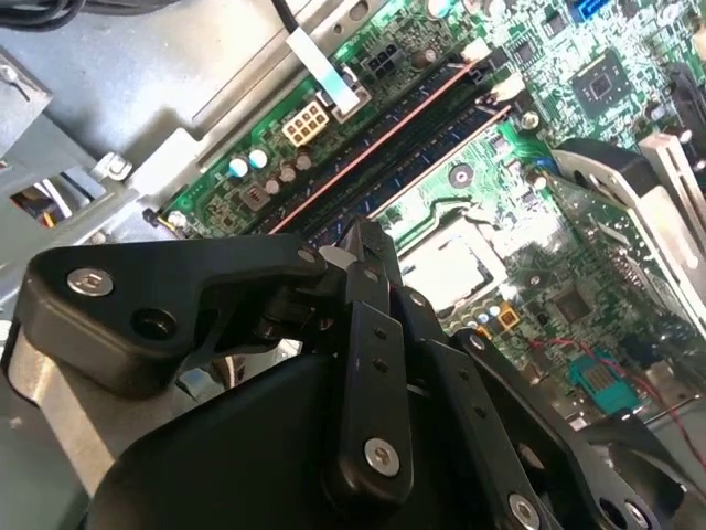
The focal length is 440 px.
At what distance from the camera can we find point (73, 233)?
0.158 m

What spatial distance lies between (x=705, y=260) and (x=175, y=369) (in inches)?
7.17

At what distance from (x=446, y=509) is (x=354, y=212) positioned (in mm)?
141

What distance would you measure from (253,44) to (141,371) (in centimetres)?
17.5

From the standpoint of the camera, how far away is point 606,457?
0.680ft

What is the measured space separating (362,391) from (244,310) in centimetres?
4.2

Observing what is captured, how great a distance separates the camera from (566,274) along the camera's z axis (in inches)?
9.38

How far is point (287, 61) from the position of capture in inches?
7.64

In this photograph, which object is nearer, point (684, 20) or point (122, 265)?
point (122, 265)

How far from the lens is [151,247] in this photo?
0.083 metres

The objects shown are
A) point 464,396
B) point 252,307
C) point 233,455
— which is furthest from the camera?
point 252,307

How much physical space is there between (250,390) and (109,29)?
0.631 ft

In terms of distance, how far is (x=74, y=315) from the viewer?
0.062m

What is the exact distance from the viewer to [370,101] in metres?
0.190

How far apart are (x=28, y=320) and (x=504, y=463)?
78 mm

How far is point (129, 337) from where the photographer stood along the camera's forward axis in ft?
0.208

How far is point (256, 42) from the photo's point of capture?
195mm

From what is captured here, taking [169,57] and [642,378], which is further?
[642,378]

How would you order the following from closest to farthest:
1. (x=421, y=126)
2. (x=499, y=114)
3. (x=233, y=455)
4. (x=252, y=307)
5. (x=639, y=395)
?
(x=233, y=455) → (x=252, y=307) → (x=499, y=114) → (x=421, y=126) → (x=639, y=395)

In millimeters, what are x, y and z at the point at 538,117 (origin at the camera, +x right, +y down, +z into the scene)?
(86, -68, 200)

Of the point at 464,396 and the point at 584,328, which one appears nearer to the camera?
the point at 464,396

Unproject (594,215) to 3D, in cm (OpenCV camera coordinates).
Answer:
(10.1, -2.0, 18.0)

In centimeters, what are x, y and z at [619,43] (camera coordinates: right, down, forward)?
(11.6, -9.6, 18.7)
